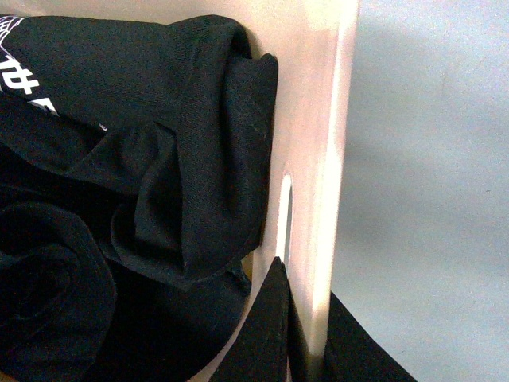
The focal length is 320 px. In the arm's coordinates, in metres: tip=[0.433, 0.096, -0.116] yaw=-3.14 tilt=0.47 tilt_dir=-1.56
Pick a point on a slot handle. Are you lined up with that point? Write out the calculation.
Slot handle: pixel (285, 207)
Where the gripper would land: (272, 239)
Error right in the image ≈ 0.003 m
Error up in the image ≈ 0.017 m
Image right, in the arm's axes = (cos(yaw), sin(yaw)) = (cos(-3.14), sin(-3.14)) = (-1.000, -0.002)
Image up, in the arm's axes = (-sin(yaw), cos(yaw)) = (0.002, -1.000)
Move = error right × image right + error up × image up = 0.003 × (-1.000, -0.002) + 0.017 × (0.002, -1.000) = (-0.003, -0.017) m
Target = tip + move = (0.433, 0.096) + (-0.003, -0.017) = (0.430, 0.079) m
Length of the move = √((-0.003)² + (-0.017)²) = 0.017 m
Lined up (within 0.02 m)? 0.017 < 0.02, so yes
